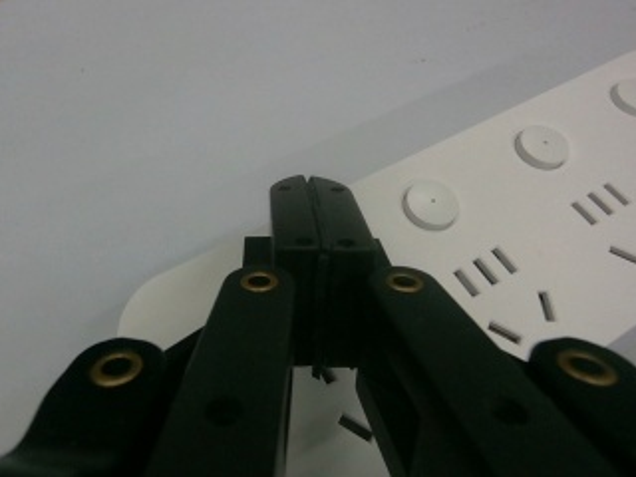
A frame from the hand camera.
what is distance of the spot at pixel (324, 301) to the camera
Use millimeters. Roughly is fine. Just the number.
85
What depth would a depth sensor at the camera report for the power strip near (553, 217) (millimeters)? Roughly is fine. Just the number.
125
